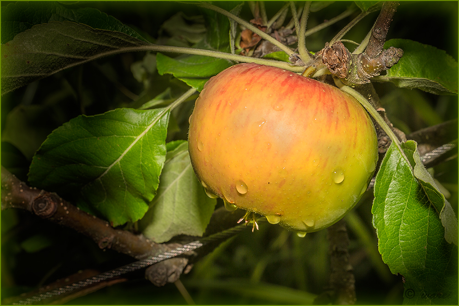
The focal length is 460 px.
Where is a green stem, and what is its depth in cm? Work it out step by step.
Pixel: (213, 54)
Edge pixels: (114, 52), (303, 68)
Apparent size = sqrt((303 - 114)^2 + (68 - 52)^2) = 190 px
Physical size: about 7.7 cm
Depth = focal length * physical size / apparent size = 460 * 7.7 / 190 = 18.6 cm
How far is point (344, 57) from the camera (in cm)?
16.0
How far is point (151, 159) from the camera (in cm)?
21.4
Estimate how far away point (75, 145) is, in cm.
21.7
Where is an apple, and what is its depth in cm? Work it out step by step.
Pixel: (282, 146)
Edge pixels: (193, 110), (367, 181)
Apparent size = sqrt((367 - 193)^2 + (181 - 110)^2) = 188 px
Physical size: about 6.4 cm
Depth = focal length * physical size / apparent size = 460 * 6.4 / 188 = 15.7 cm
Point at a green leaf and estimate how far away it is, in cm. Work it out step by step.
Pixel: (106, 162)
Edge pixels: (29, 175), (165, 149)
Apparent size = sqrt((165 - 29)^2 + (175 - 149)^2) = 138 px
Physical size: about 6.5 cm
Depth = focal length * physical size / apparent size = 460 * 6.5 / 138 = 21.7 cm
